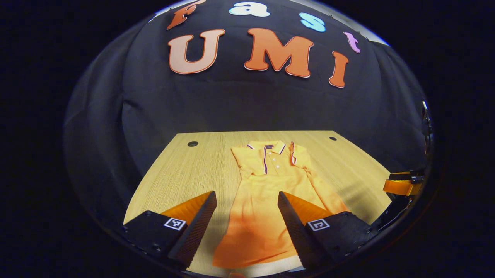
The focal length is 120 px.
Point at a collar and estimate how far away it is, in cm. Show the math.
Position in the image: (256, 145)
Endpoints: (249, 141), (284, 148)
Apparent size = √((284 - 249)² + (148 - 141)²) = 36 px
Physical size ≈ 16.0 cm
Distance = focal length · physical size / apparent size = 120 · 16.0 / 36 = 53.3 cm
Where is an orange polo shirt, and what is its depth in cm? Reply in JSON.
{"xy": [273, 163], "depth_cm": 43.5}
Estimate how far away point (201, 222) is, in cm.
8.2
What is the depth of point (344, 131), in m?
0.755
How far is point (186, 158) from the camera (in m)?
0.445
